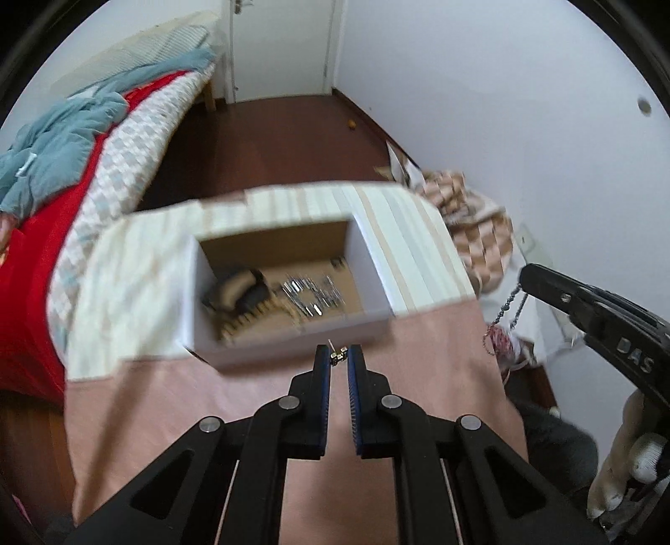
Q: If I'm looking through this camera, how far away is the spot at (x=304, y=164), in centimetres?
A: 120.1 cm.
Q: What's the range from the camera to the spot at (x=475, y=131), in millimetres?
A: 746 mm.
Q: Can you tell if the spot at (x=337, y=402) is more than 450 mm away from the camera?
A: No.
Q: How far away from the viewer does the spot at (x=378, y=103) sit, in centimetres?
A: 133.0 cm.
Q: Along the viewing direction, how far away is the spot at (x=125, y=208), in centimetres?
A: 38.3 cm.
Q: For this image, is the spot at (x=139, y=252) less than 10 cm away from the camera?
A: No.
